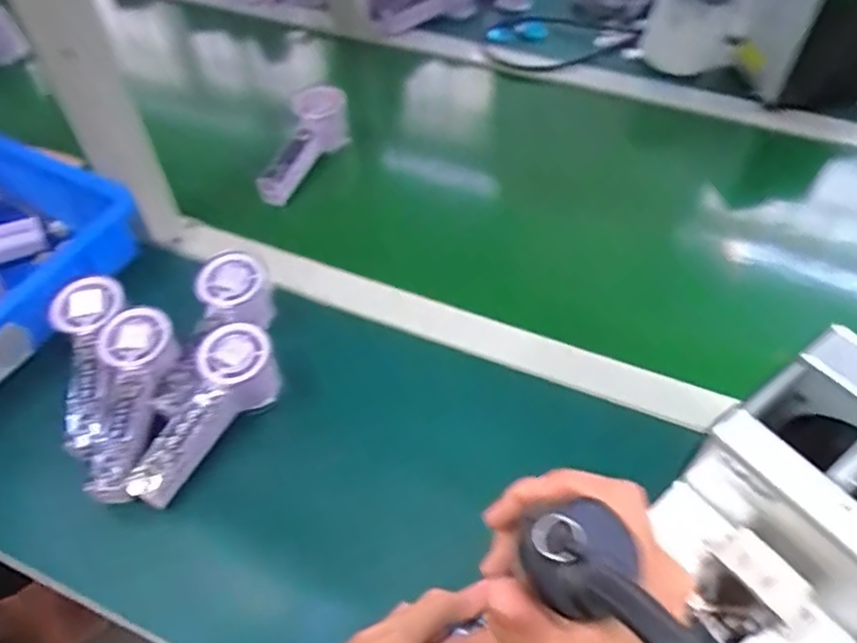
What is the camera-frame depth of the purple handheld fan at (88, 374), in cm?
53.3
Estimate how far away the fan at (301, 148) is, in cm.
73.0
